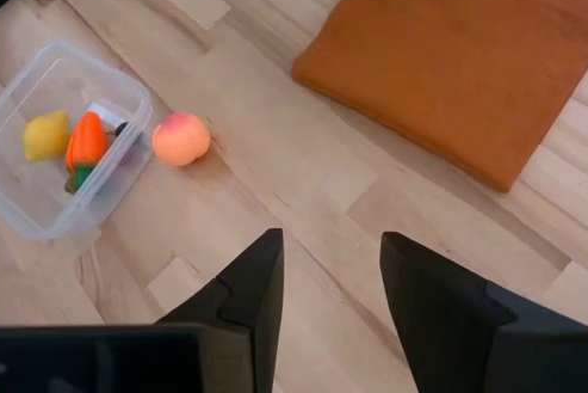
Is the gripper's right side, from the camera's view, the side facing the peach-pink ball at 181,137?
A. no
B. yes
Answer:
A. no
If tape were laid horizontally from the left edge of the picture, which would it reach only using more tape, the orange carrot at 85,141 or the big orange-brown wedge at 471,59?
A. the big orange-brown wedge
B. the orange carrot
Answer:
A. the big orange-brown wedge
A tray lid slides in from the camera's right side. Which is hidden last: the peach-pink ball at 181,137 or the yellow lemon at 45,133?
A. the peach-pink ball
B. the yellow lemon
Answer:
B. the yellow lemon
If a person has spotted the orange carrot at 85,141, is looking leftward in the picture the right advice for finding the big orange-brown wedge at 471,59?
A. no
B. yes
Answer:
A. no
If you read the image row by row starting at the bottom edge, which of the big orange-brown wedge at 471,59 or the yellow lemon at 45,133 comes up first?
A. the yellow lemon
B. the big orange-brown wedge
Answer:
A. the yellow lemon
